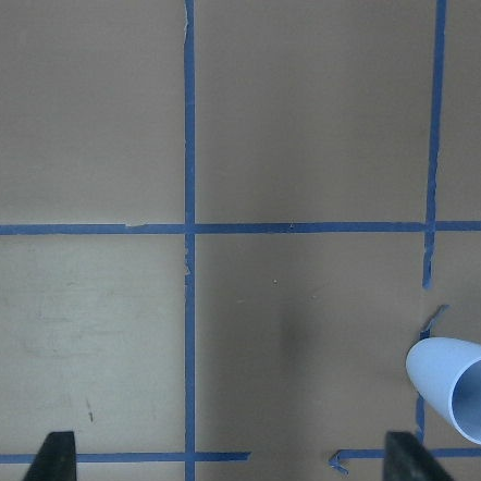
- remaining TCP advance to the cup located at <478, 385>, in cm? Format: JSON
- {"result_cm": 31.5}
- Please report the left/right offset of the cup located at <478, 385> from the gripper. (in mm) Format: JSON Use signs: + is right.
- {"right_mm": 264}
